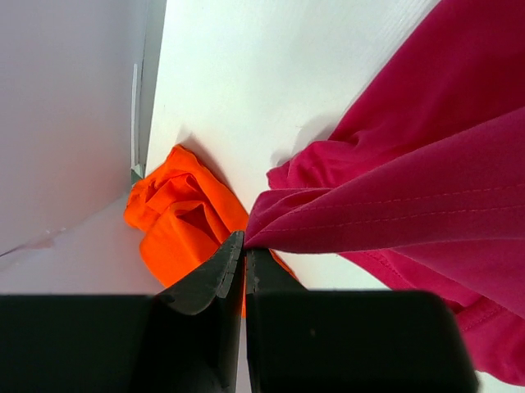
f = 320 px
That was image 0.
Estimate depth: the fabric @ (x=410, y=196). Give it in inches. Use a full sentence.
The distance between the lens and the fabric @ (x=410, y=196) is 4.8 in.

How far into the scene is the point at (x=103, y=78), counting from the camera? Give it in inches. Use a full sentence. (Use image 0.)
The point at (x=103, y=78) is at a depth of 11.2 in.

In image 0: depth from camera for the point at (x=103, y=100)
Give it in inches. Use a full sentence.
The camera sees the point at (x=103, y=100) at a depth of 12.0 in.

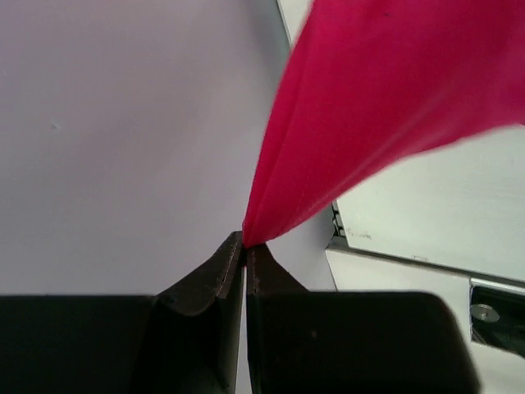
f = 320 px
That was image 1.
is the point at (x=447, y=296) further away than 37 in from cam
no

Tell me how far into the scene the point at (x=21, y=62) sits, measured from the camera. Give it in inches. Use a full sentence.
The depth of the point at (x=21, y=62) is 6.8 in.

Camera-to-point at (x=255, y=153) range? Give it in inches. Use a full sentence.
Seen from the camera, the point at (x=255, y=153) lies at a depth of 13.1 in.

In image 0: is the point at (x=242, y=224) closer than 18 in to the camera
yes

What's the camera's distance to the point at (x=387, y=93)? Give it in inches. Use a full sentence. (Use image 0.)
Measured from the camera, the point at (x=387, y=93) is 6.7 in away.

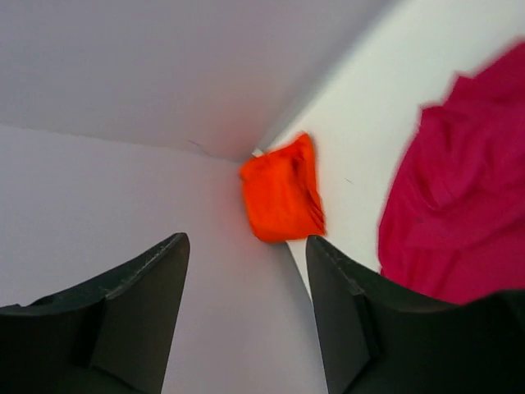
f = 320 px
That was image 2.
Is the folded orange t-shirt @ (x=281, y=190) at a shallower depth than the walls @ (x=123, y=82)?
no

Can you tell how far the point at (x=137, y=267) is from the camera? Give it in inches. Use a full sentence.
The camera is separated from the point at (x=137, y=267) by 4.0 in.

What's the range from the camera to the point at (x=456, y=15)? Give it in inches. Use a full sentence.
Relative to the camera, the point at (x=456, y=15) sits at a depth of 18.6 in.

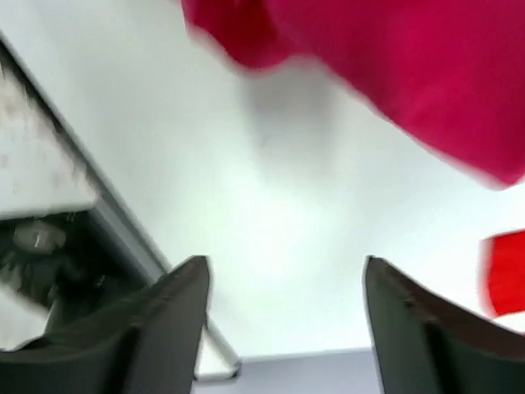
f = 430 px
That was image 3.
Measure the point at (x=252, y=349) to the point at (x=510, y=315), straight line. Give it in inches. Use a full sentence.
The point at (x=252, y=349) and the point at (x=510, y=315) sit about 11.0 in from each other.

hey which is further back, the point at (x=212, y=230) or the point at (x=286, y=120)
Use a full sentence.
In this photo, of the point at (x=212, y=230) and the point at (x=286, y=120), the more distant one is the point at (x=212, y=230).

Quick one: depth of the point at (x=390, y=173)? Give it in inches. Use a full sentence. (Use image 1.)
Measured from the camera, the point at (x=390, y=173) is 13.4 in away.

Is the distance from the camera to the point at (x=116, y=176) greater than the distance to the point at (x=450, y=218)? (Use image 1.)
no

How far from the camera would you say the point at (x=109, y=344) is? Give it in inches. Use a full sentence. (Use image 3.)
The depth of the point at (x=109, y=344) is 2.9 in.

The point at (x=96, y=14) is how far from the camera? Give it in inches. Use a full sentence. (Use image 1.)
In camera coordinates, the point at (x=96, y=14) has a depth of 7.9 in.

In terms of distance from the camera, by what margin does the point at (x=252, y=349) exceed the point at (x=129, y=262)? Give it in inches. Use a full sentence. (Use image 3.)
Relative to the point at (x=129, y=262), the point at (x=252, y=349) is further back by 6.8 in.

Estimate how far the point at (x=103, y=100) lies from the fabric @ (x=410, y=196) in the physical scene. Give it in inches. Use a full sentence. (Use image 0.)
The vector from the fabric @ (x=410, y=196) to the point at (x=103, y=100) has a length of 11.5 in.

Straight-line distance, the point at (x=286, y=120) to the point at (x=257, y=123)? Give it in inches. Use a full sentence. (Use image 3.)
Going straight from the point at (x=286, y=120) to the point at (x=257, y=123) covers 0.6 in.

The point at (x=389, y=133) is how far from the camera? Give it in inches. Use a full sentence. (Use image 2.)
The photo places the point at (x=389, y=133) at a depth of 21.3 in.

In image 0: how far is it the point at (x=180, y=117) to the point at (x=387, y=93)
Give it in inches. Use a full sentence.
The point at (x=180, y=117) and the point at (x=387, y=93) are 7.6 in apart.

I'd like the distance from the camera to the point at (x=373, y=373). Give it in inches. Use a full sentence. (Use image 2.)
The distance between the lens and the point at (x=373, y=373) is 2.7 in.

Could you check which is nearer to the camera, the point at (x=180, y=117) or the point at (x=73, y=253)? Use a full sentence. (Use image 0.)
Of the point at (x=73, y=253) and the point at (x=180, y=117), the one nearer the lens is the point at (x=180, y=117).

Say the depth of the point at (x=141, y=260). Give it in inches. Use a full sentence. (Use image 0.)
The scene depth at the point at (x=141, y=260) is 17.1 in.

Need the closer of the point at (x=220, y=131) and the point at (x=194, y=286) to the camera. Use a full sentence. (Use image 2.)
Of the point at (x=220, y=131) and the point at (x=194, y=286), the one in front from the camera's view is the point at (x=194, y=286).

